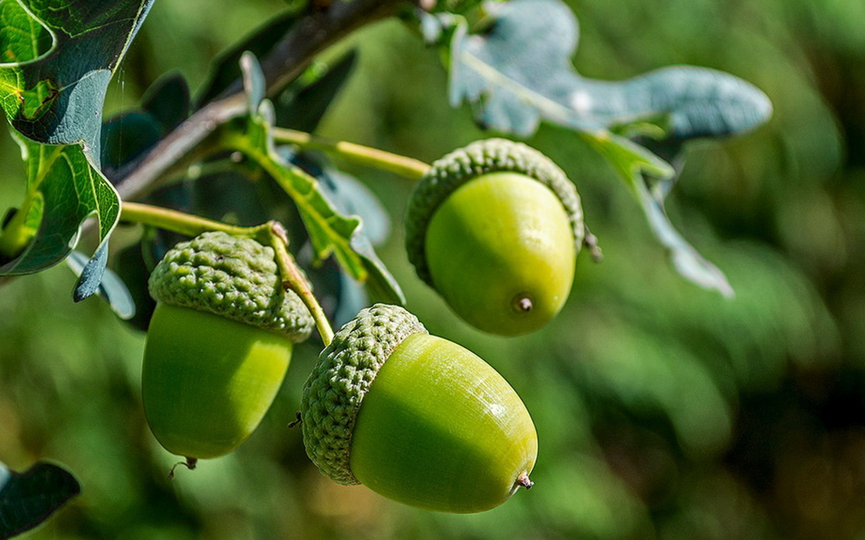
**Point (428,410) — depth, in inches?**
5.3 in.

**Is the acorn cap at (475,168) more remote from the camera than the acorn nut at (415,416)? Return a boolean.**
True

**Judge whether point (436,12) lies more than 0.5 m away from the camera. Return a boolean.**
False

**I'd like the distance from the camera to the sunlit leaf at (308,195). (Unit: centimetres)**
15.7 cm.

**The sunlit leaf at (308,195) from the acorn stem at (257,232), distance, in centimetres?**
0.8 cm.

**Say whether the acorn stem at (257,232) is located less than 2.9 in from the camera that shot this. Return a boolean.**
False

